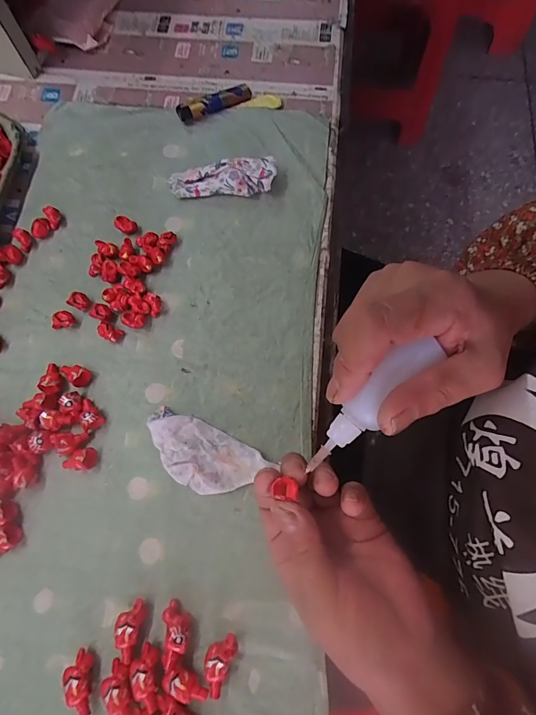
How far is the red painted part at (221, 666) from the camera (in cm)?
25.6
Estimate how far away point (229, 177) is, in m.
0.352
